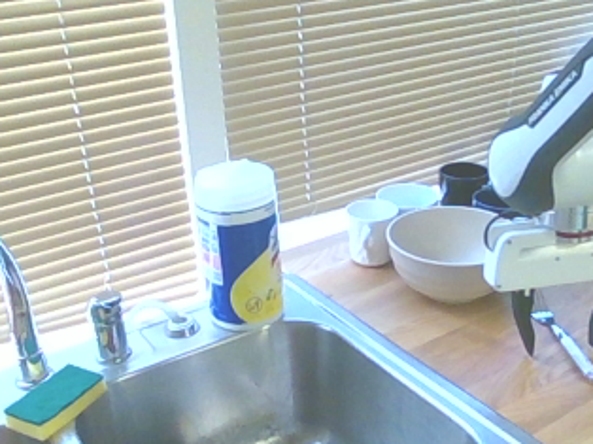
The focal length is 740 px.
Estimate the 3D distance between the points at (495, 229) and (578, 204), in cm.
13.7
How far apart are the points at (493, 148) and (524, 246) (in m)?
0.17
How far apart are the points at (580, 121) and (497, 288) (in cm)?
30.1
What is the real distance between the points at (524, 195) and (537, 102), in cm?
9.3
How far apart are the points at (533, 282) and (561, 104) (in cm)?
29.9
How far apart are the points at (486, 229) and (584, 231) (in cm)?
10.8
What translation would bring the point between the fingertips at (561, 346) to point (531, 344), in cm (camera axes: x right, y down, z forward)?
-4.4, -0.6, -1.8
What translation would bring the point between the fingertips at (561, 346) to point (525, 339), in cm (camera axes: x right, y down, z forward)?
-5.1, -1.3, -1.9
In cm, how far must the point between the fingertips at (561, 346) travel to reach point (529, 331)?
5.9
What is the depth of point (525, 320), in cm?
89.9
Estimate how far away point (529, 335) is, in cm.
90.7
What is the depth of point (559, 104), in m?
0.64
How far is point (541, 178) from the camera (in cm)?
69.9
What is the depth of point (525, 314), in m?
0.90
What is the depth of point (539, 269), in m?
0.87
